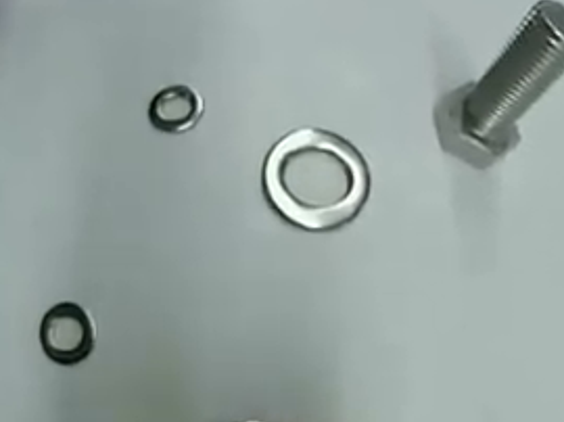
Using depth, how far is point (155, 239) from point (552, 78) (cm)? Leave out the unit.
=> 13.3
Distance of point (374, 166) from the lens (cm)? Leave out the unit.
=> 15.0
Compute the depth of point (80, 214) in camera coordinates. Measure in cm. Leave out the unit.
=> 13.5
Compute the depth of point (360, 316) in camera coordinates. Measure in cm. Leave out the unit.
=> 13.1
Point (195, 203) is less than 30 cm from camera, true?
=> yes
